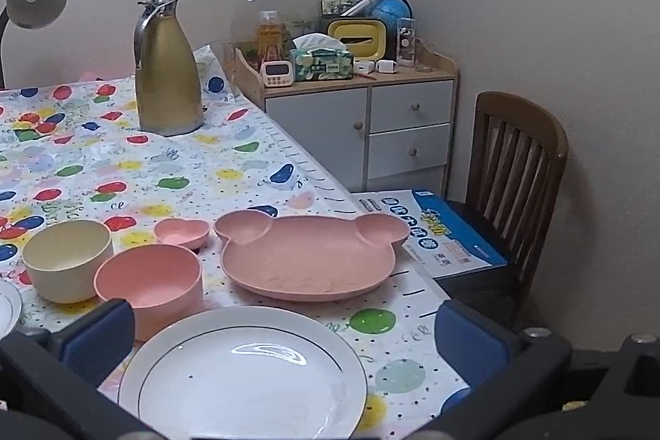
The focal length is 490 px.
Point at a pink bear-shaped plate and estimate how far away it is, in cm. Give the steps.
Pixel: (308, 255)
Endpoints: (222, 257), (395, 257)
Size in the image = 395 - 222 = 173 px
Actual size ~ 19.4 cm
Distance from the camera = focal length * actual size / size in the image = 490 * 19.4 / 173 = 54.9 cm
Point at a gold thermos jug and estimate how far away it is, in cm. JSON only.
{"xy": [165, 70], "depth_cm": 92.9}
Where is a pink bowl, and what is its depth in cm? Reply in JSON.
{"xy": [149, 283], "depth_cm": 51.4}
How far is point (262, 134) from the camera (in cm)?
91.8
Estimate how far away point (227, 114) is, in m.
1.049
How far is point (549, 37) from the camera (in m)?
0.990
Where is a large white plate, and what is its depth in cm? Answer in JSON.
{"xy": [242, 376], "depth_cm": 41.0}
